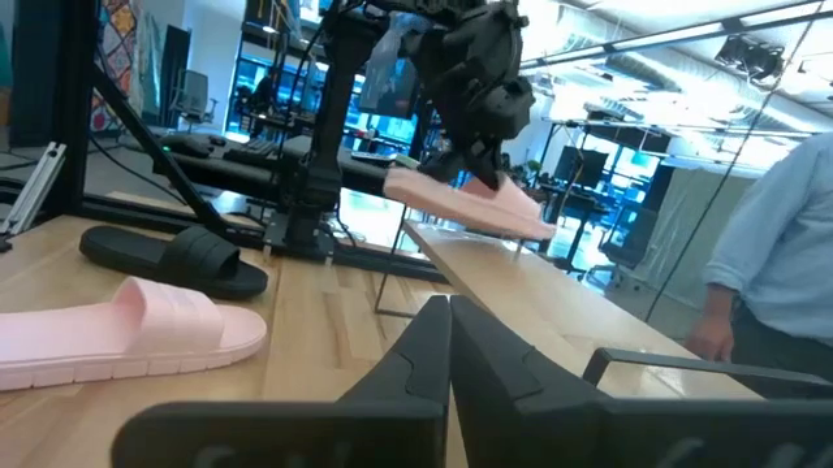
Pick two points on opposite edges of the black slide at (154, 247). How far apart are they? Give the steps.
Real size ≈ 24.1 cm
Opposite edges: (89, 229), (267, 278)
Size in pixels = sqrt((267 - 89)^2 + (278 - 229)^2) = 185 px
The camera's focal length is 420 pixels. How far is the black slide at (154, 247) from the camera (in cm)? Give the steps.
Distance from the camera = focal length * real size / size in pixels = 420 * 24.1 / 185 = 54.7 cm
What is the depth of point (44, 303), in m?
0.423
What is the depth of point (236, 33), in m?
4.222
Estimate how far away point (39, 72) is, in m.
3.127
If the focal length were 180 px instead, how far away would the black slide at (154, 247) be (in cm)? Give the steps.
Distance from the camera = focal length * real size / size in pixels = 180 * 24.1 / 185 = 23.4 cm
